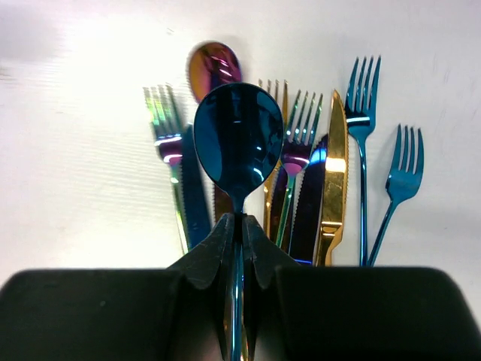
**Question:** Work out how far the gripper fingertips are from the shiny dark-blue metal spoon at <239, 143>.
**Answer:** 39 millimeters.

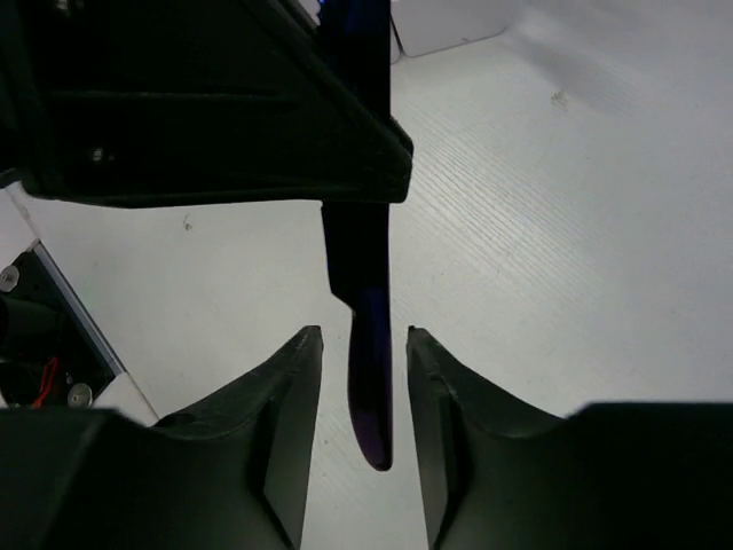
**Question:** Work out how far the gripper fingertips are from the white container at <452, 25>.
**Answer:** 329 millimeters.

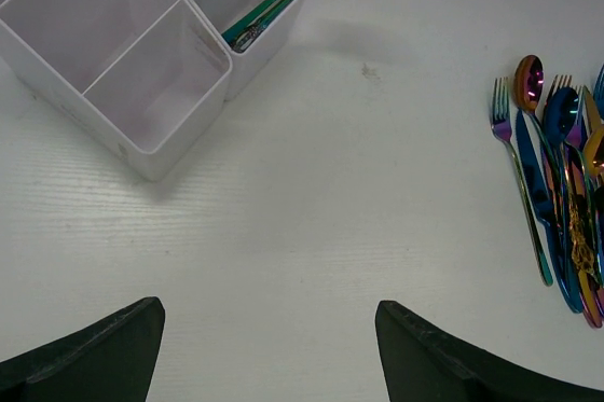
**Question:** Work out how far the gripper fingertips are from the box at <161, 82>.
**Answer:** 249 millimeters.

